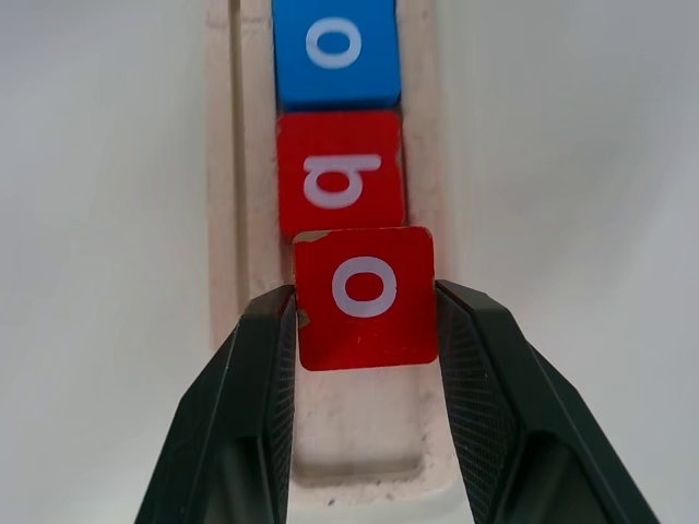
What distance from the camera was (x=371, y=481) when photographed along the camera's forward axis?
110 mm

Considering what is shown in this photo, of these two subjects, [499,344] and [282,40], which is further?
[282,40]

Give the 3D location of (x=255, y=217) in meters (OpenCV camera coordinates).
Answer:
(-0.023, -0.012, 0.114)

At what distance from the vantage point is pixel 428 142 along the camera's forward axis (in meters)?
0.114

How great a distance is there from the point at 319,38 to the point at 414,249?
0.204 ft

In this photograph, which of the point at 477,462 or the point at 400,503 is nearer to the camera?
the point at 477,462

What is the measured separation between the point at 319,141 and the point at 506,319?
6.5 cm

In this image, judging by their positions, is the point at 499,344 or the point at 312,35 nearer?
the point at 499,344

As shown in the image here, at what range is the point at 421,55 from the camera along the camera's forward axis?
0.115 m

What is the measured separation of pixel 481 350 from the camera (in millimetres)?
68

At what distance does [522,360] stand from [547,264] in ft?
0.191

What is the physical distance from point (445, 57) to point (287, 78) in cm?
4.4

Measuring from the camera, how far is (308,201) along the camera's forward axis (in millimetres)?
110

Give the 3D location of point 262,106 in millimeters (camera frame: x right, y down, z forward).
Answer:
(-22, -42, 117)

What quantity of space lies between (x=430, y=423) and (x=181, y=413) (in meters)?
0.070

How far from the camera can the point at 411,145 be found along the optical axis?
0.373 ft

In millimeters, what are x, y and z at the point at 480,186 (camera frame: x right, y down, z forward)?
(37, -20, 115)

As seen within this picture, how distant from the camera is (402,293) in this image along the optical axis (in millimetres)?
95

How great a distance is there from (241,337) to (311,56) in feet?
0.257

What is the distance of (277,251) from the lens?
0.114m

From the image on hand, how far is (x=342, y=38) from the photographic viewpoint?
0.369 feet
